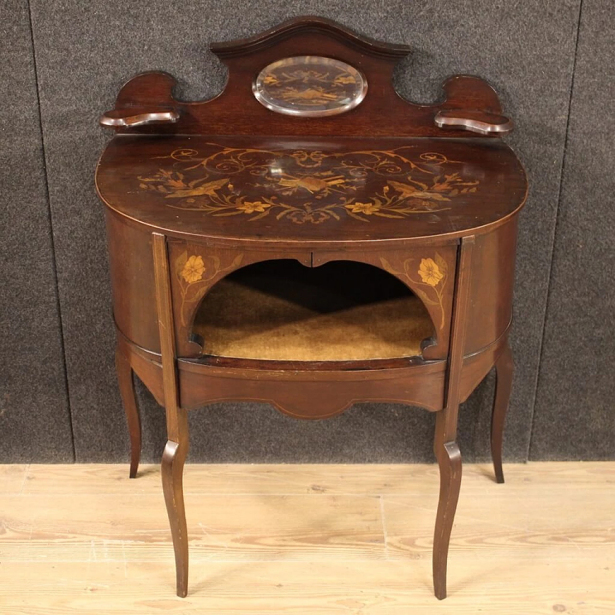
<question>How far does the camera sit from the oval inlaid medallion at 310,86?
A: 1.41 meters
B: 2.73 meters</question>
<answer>B</answer>
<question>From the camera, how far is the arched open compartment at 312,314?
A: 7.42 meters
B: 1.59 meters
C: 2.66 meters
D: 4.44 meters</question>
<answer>C</answer>
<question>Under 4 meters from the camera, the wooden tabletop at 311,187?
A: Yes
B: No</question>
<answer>A</answer>
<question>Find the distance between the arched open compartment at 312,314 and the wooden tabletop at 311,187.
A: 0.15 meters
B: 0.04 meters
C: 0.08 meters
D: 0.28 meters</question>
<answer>D</answer>
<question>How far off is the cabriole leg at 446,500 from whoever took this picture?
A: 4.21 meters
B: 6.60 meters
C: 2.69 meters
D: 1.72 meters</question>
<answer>C</answer>
